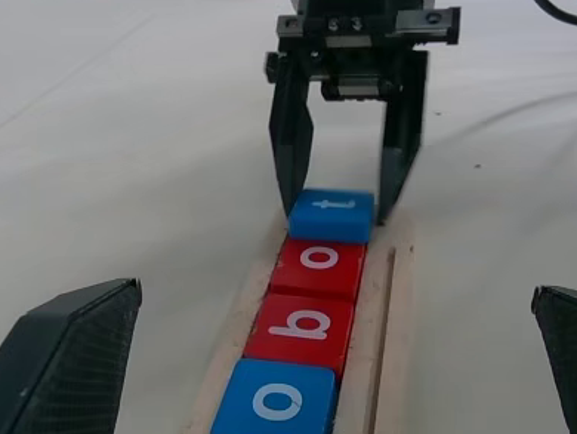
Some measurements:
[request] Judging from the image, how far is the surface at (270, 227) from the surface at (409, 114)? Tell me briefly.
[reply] Best guess: 7.5 centimetres.
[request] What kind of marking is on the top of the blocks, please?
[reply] White lowercase letters
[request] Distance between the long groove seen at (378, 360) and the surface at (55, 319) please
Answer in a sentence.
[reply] It comes to 12.2 centimetres.
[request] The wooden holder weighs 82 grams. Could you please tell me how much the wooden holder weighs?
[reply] 82 grams
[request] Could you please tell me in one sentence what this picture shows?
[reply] A black robotic gripper is positioned around a blue lettered block at the far end of a row of red and blue blocks in a wooden holder.
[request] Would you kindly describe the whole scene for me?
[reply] Four blocks, two blue and two red, are lined up in a light wooden holder on a pale surface. A dark gripper reaches down from the top with its fingers on either side of the farthest block. Parts of two more dark fingers show at the left and right edges.
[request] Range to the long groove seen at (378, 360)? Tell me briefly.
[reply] Approximately 17.7 centimetres.
